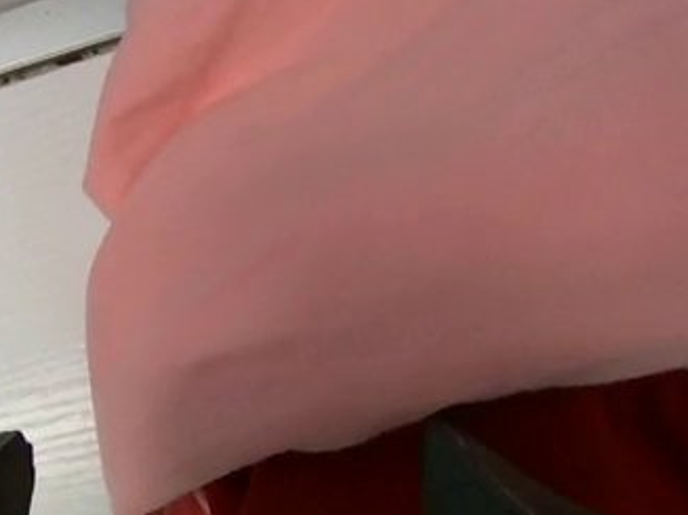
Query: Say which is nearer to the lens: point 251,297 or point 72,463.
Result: point 251,297
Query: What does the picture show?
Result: A close-up of pink fabric lying over a white surface, with dark red material along the bottom.
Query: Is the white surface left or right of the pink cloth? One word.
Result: Left
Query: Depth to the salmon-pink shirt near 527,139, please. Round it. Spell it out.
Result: seventeen centimetres
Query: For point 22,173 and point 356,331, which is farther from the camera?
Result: point 22,173
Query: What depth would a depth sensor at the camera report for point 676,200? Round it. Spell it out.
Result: sixteen centimetres
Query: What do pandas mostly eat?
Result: Pandas mostly eat bamboo.
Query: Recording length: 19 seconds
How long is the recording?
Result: 19 seconds
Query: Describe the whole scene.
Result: A soft pink cloth with a few folds fills most of the view. A white surface with a faint grain shows on the left, and deep red material appears along the bottom. Dark shapes, probably parts of the gripper, show at the lower edge.
